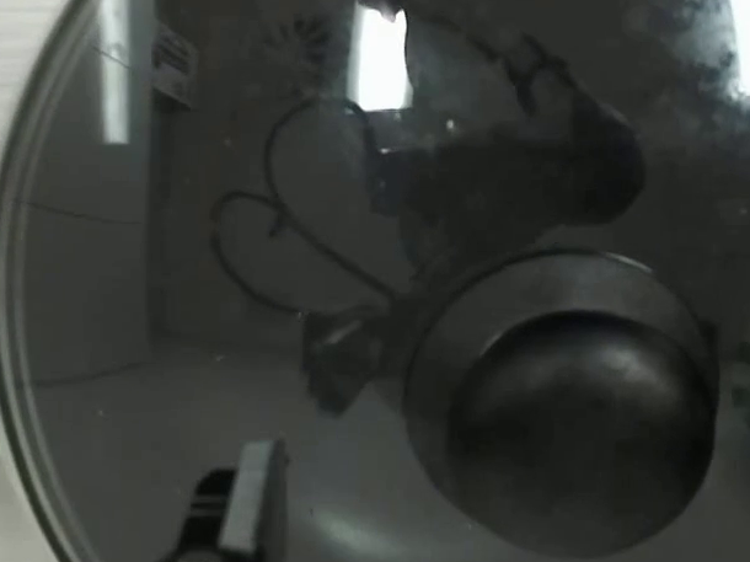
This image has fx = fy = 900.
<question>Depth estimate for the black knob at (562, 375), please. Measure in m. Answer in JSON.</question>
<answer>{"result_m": 0.149}</answer>
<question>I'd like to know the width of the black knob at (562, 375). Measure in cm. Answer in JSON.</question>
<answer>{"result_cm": 5.3}</answer>
